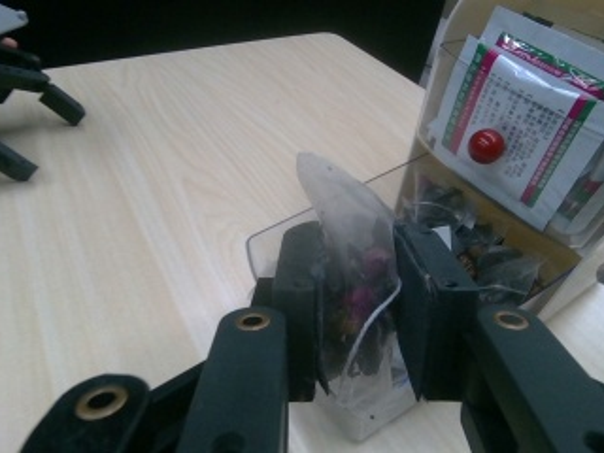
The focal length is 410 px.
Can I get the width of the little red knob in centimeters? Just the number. 1.7
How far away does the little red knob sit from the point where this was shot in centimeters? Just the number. 20.0
